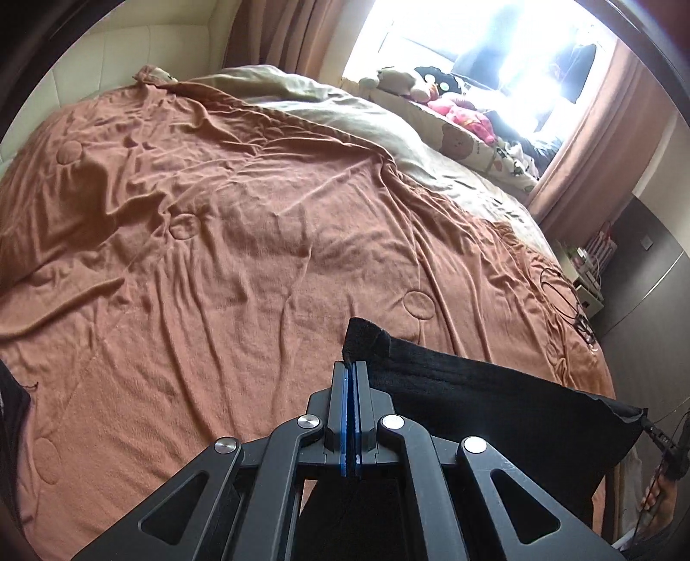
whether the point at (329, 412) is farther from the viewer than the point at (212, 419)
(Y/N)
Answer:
N.
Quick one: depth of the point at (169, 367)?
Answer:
Approx. 23.0 centimeters.
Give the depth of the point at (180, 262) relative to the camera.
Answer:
Approx. 30.7 centimeters.
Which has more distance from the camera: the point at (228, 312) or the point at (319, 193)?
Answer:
The point at (319, 193).
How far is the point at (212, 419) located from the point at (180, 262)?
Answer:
Approx. 21.2 centimeters.
